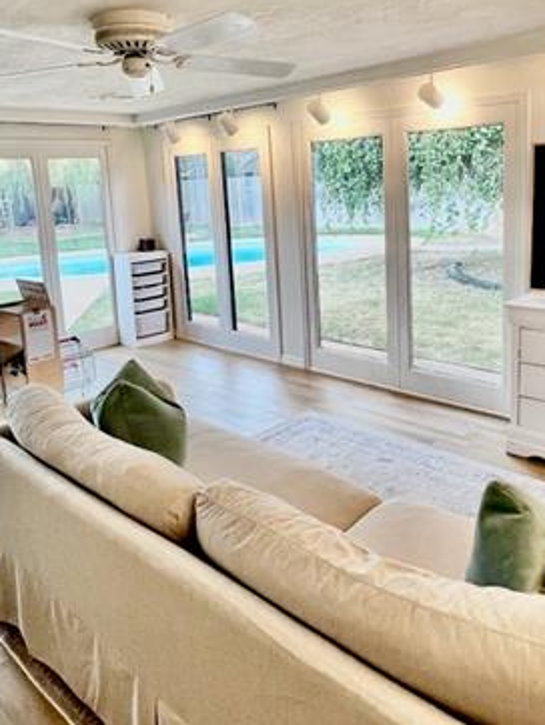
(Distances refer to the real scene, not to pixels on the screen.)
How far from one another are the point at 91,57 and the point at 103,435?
2.32 m

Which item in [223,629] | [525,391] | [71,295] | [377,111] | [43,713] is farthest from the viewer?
[71,295]

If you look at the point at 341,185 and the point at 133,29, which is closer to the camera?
the point at 133,29

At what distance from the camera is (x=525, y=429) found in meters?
3.60

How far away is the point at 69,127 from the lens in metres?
5.79

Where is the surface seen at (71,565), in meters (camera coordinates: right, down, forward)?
(-0.58, 0.57, 1.88)

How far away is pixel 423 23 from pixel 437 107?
3.06ft

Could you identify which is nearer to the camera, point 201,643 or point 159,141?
point 201,643

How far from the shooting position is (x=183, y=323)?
6652mm

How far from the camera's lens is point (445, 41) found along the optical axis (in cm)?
347

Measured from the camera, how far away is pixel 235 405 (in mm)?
4668

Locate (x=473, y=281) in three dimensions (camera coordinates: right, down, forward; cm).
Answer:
(138, -59, 417)

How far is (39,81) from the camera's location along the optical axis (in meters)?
3.91

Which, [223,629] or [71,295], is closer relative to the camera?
[223,629]

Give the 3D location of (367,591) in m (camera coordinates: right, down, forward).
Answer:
(0.18, 0.42, 1.24)

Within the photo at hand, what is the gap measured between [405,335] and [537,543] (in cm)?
335

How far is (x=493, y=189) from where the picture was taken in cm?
385

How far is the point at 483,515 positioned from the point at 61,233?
218 inches

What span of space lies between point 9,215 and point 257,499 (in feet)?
16.4

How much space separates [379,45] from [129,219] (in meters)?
3.70

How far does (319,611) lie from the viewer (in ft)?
4.19

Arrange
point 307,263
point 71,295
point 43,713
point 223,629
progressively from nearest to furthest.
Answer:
point 223,629, point 43,713, point 307,263, point 71,295

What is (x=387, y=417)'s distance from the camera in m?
4.28
